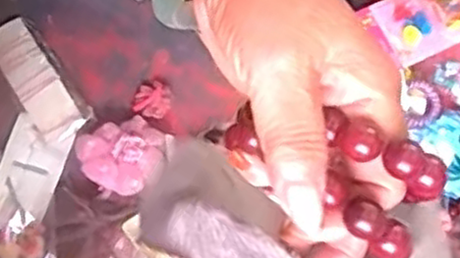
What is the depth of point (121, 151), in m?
0.746
